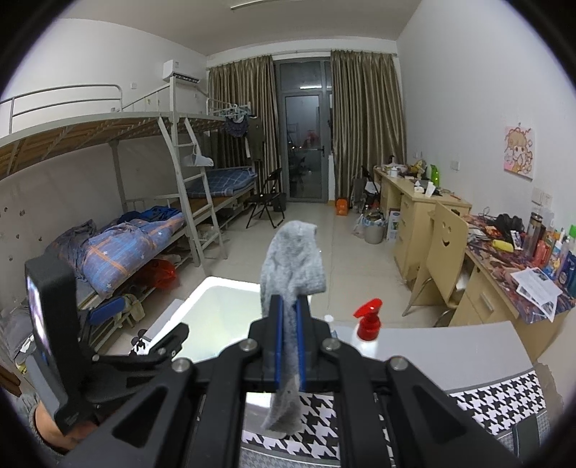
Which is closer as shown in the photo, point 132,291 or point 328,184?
point 132,291

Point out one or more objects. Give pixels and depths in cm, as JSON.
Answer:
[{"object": "grey sock", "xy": [293, 266], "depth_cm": 14.0}]

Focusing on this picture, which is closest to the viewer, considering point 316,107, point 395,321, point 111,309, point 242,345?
point 242,345

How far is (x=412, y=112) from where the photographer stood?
241.6 cm

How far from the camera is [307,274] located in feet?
0.446

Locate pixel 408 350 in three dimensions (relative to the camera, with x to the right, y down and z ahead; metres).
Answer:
(0.238, 0.208, 0.356)

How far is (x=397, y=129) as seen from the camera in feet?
9.379

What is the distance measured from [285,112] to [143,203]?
270.0cm

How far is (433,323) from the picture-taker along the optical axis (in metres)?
1.252

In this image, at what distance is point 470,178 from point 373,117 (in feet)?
7.115

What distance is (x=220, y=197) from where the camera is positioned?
2.837 metres

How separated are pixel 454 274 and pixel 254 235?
2.277 metres

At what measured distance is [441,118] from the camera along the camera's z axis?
1.628 metres

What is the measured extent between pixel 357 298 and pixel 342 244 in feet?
3.014

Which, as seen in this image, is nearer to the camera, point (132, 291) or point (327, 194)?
point (132, 291)

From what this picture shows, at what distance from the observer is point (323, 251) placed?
2.292 m

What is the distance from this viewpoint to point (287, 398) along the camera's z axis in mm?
104

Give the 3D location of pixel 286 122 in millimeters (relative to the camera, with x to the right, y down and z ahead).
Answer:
(-28, -2101, 3380)
